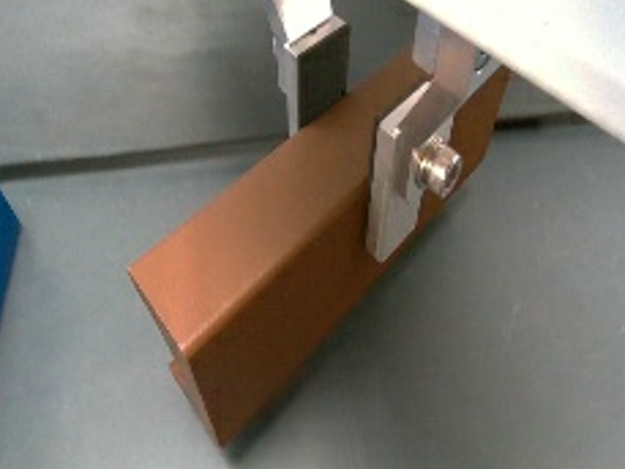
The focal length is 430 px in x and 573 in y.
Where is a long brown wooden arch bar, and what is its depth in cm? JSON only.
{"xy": [241, 293], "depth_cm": 12.0}
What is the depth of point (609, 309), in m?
0.18
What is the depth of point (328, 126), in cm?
15.8
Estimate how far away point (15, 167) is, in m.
0.22
